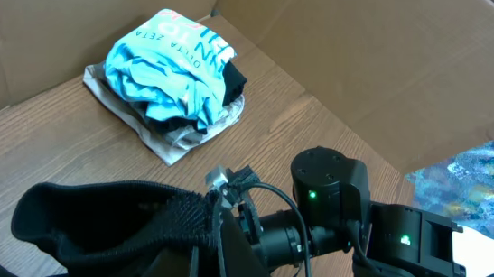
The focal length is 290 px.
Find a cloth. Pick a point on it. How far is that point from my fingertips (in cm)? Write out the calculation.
Where the fingertips would meet: at (206, 219), depth ≈ 9.5 cm
Cloth: at (167, 60), depth ≈ 53.8 cm
Ahead = object depth - fingertip depth = 53.8 - 9.5 = 44.3 cm
Right of the fingertips ≈ -7.7 cm
Down from the fingertips ≈ -13.6 cm
Total distance = √(ahead² + right² + down²) = √(44.3² + (-7.7)² + (-13.6)²) = 47.0 cm
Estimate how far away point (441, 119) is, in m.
0.742
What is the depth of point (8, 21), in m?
0.425
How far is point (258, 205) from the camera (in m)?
0.622
